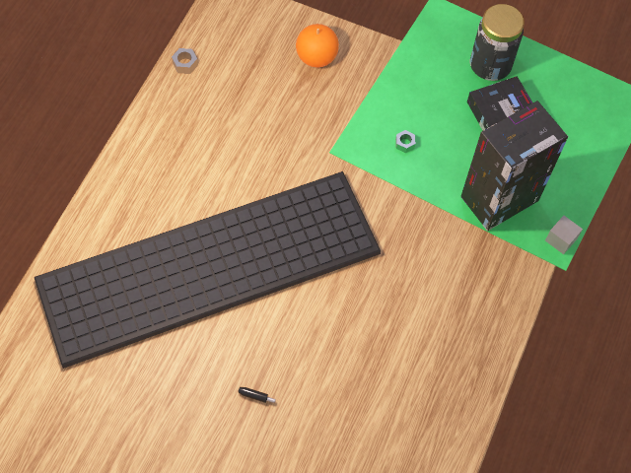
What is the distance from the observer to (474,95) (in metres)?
1.480

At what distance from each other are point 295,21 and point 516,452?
0.988m

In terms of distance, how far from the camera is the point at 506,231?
141.8 centimetres

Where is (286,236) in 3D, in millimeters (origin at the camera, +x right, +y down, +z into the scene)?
(-38, 1, 1389)

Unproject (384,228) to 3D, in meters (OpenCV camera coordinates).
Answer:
(0.092, -0.011, 1.417)

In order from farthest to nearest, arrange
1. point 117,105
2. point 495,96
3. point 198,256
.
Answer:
point 117,105 → point 495,96 → point 198,256

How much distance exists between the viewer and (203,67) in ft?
5.001

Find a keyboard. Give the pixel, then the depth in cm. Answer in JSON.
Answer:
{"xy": [203, 268], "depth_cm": 136.6}

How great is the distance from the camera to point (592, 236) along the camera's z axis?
7.447 ft

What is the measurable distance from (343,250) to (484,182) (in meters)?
0.203

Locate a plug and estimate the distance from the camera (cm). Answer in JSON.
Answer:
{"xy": [255, 394], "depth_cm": 130.0}

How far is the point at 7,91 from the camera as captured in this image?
239.7 centimetres

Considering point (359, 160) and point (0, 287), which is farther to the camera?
point (0, 287)

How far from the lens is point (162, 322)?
4.381 feet

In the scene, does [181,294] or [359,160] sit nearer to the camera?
[181,294]

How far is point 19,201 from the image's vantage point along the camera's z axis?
2274 millimetres

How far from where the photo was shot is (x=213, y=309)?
1.345 meters

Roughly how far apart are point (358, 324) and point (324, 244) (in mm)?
115

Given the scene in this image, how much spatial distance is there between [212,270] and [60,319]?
7.94 inches
